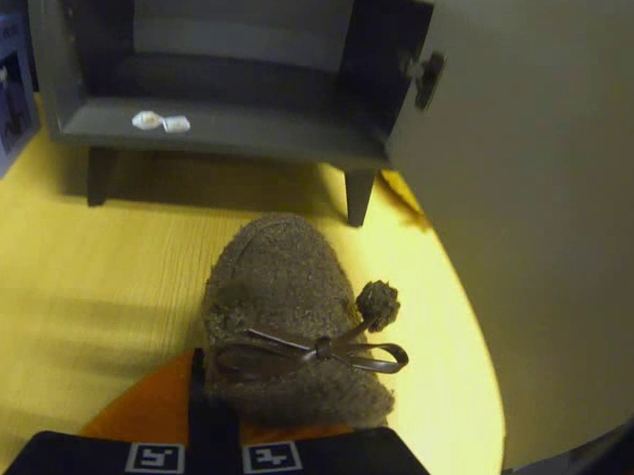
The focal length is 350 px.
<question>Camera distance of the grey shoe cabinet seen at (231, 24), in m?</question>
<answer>0.429 meters</answer>
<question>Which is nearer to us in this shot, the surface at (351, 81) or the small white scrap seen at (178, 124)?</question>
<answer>The small white scrap seen at (178, 124)</answer>
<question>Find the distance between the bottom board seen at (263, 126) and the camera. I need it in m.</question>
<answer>0.326 meters</answer>
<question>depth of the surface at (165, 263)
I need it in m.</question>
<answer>0.321 meters</answer>
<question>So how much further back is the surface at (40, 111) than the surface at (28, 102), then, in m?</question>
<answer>0.080 meters</answer>
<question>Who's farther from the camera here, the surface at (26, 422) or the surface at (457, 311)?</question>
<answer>The surface at (457, 311)</answer>
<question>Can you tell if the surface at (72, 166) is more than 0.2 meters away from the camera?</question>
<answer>Yep</answer>
